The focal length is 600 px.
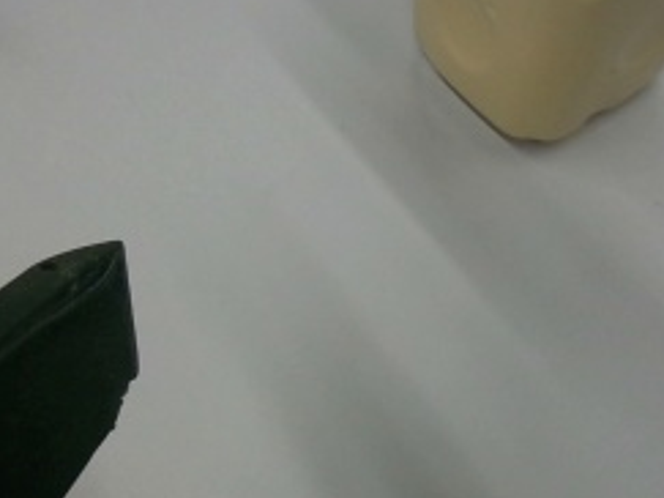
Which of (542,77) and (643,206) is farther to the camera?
(643,206)

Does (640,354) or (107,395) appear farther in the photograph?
(640,354)

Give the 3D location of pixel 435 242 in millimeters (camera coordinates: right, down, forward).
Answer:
(37, -3, 209)

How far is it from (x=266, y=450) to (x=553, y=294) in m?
0.105

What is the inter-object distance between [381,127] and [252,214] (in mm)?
61

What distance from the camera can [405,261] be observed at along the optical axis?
20.7cm

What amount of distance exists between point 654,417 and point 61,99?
0.253 m

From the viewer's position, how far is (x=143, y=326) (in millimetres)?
206

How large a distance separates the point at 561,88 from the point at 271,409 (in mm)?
138

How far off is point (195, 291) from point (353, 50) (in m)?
0.123

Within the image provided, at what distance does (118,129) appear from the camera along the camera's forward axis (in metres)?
0.245

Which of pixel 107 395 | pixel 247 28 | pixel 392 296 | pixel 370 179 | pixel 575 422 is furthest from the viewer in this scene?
pixel 247 28

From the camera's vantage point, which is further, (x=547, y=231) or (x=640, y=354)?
(x=547, y=231)

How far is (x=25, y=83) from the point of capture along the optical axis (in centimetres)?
26.1

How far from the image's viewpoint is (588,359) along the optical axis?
185 millimetres

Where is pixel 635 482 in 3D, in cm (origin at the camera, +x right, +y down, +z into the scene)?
(8.8, 6.8, 16.8)

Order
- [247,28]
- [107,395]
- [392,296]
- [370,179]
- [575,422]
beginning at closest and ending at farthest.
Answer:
[107,395] → [575,422] → [392,296] → [370,179] → [247,28]

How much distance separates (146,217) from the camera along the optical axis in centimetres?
22.5

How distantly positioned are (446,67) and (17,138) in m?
0.176

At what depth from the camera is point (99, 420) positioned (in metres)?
0.080

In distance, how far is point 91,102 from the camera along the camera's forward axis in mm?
253

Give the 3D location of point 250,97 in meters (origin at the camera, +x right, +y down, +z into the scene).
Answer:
(-0.033, -0.063, 0.246)

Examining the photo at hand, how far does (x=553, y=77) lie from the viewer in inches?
7.17
